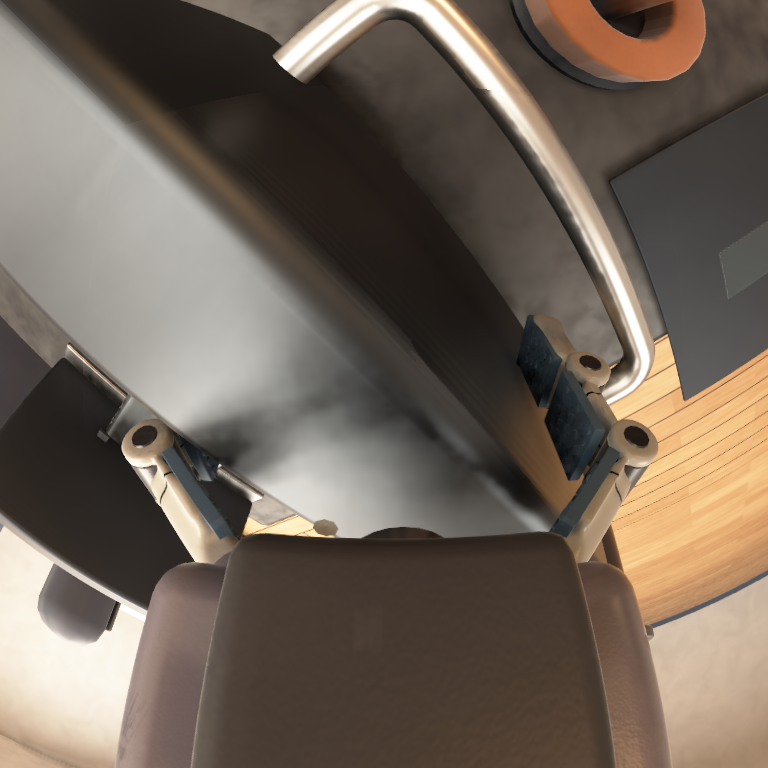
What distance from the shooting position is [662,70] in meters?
0.110

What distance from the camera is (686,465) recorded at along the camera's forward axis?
147.2 cm

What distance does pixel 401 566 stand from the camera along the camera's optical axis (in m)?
0.028

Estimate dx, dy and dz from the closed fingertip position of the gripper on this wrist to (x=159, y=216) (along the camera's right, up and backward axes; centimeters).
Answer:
(-3.7, 1.0, 9.2)

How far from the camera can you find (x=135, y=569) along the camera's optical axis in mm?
273

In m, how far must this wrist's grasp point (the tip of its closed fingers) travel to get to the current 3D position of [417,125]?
0.152

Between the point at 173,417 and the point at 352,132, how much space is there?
129mm

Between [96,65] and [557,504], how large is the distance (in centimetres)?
14.5

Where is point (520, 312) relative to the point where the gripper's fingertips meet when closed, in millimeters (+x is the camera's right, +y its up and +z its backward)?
(99, 38, -132)

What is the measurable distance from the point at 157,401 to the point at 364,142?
133 mm

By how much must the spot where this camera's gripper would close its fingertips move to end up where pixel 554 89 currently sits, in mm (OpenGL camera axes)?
(100, 162, -28)

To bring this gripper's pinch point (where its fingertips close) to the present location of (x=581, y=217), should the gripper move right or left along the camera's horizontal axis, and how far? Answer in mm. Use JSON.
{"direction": "right", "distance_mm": 48}

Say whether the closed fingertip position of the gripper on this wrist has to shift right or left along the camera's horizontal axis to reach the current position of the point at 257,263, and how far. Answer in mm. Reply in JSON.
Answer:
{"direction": "left", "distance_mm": 22}

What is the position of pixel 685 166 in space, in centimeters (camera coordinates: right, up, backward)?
(20.4, 14.7, -17.2)

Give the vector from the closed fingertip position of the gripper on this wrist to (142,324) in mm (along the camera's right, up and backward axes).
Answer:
(-47, -5, 78)

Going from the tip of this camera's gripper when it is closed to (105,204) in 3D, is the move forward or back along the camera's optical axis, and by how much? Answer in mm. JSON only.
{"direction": "back", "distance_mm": 93}

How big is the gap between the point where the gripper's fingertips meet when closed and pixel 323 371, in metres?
0.077

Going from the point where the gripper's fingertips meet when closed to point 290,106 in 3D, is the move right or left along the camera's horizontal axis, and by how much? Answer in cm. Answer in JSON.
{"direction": "left", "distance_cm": 2.9}

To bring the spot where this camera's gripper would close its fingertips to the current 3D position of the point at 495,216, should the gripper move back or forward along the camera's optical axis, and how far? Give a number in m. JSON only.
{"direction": "forward", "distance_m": 0.088}

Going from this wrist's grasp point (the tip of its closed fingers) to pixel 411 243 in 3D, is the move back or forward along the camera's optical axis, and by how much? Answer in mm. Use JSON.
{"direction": "back", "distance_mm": 33}
